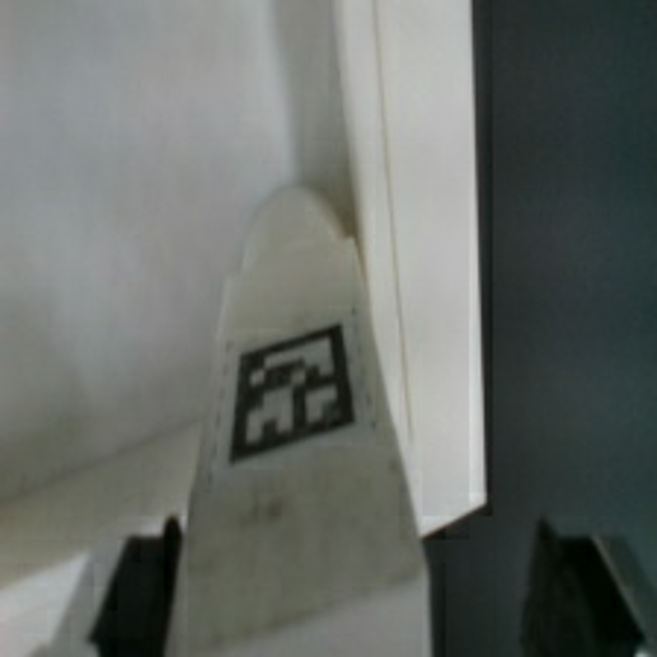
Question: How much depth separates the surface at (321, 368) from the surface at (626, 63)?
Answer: about 5.7 centimeters

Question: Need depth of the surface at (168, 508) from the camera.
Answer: about 12.9 centimeters

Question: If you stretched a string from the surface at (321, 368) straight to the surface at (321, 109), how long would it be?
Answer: about 6.2 centimeters

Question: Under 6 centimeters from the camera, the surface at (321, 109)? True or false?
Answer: false

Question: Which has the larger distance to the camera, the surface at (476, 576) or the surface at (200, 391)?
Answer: the surface at (476, 576)

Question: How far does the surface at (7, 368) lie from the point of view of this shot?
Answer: about 14.0 centimeters

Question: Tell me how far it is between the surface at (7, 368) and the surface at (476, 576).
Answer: about 17.1 centimeters

